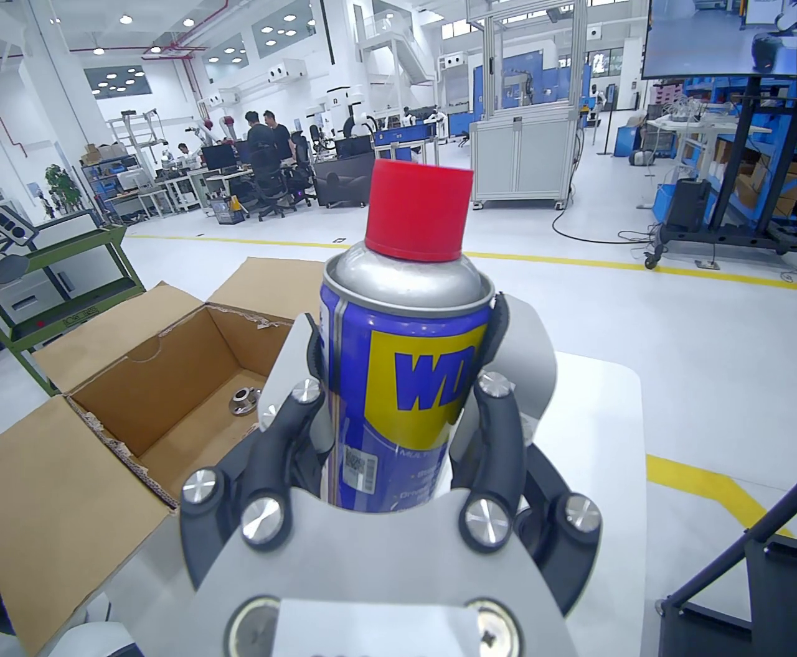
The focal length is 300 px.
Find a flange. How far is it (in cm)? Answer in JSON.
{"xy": [243, 400], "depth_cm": 49.6}
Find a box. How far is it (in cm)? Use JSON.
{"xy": [93, 485], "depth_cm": 24.7}
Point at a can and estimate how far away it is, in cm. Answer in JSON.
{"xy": [408, 280], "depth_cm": 8.8}
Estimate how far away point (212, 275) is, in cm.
286.1
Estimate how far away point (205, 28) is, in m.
5.275
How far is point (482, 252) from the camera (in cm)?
233.2
